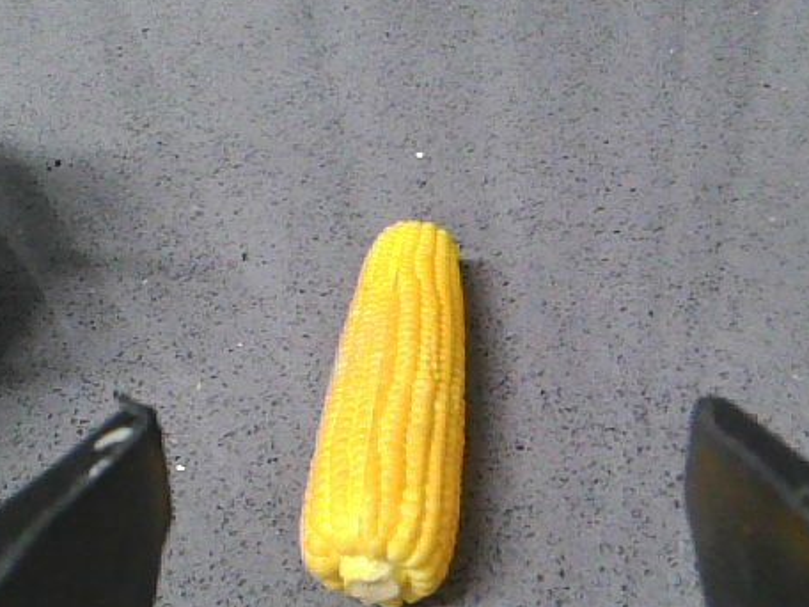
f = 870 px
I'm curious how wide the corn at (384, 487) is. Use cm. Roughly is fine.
5 centimeters wide.

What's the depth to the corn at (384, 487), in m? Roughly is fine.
Roughly 0.27 meters from the viewpoint.

